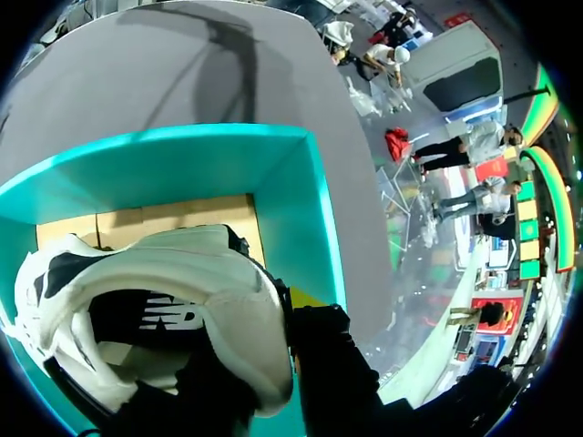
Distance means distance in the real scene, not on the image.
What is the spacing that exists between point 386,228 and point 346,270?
149 mm

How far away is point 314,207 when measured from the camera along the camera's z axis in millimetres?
136

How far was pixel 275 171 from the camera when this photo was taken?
0.18 meters

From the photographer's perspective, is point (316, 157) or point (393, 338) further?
point (393, 338)

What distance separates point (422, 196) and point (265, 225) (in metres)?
2.69

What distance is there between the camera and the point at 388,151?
5.913 feet

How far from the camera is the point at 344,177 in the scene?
334 millimetres

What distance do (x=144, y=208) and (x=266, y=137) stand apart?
0.17m

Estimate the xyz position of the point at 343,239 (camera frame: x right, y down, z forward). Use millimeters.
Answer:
(99, 37, 316)

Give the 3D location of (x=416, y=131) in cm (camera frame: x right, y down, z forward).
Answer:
(219.6, -144.5, 243.1)

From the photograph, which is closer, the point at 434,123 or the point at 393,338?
the point at 393,338

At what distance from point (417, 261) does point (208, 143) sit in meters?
2.53

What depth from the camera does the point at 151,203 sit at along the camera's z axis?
0.595 feet

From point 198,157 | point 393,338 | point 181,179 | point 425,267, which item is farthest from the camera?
point 425,267

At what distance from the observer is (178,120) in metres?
0.21

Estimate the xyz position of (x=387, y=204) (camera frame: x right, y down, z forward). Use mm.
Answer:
(879, -117, 1491)

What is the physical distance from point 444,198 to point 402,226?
2.19 m

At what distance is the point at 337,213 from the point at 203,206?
0.21m

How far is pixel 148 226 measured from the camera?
0.605 feet

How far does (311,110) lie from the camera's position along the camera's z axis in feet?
1.06

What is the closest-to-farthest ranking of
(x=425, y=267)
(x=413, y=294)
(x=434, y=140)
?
1. (x=413, y=294)
2. (x=425, y=267)
3. (x=434, y=140)

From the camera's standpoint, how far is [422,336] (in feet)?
6.67

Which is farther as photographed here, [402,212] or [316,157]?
[402,212]
